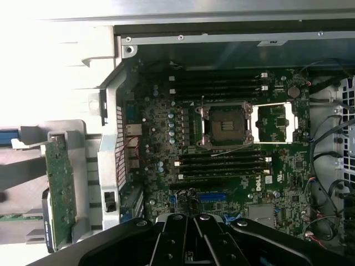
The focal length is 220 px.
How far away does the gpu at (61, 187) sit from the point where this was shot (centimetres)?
31.9 cm
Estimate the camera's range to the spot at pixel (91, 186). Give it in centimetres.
37.9 cm
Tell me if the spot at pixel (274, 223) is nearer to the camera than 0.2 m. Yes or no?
no
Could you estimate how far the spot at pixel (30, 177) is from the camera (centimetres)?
32.0 cm
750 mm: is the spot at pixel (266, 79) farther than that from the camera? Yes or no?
no
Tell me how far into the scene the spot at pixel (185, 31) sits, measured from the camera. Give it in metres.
0.208 m
